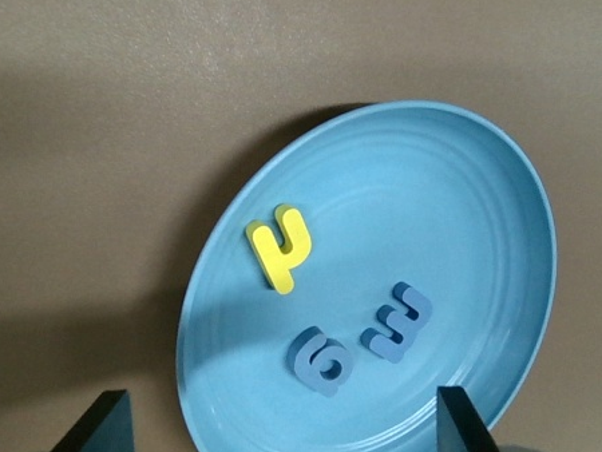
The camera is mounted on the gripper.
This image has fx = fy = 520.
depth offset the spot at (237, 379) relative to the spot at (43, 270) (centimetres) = 4
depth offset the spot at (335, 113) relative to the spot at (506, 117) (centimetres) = -4
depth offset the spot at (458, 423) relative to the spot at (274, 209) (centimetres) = -9
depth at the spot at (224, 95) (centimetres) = 20
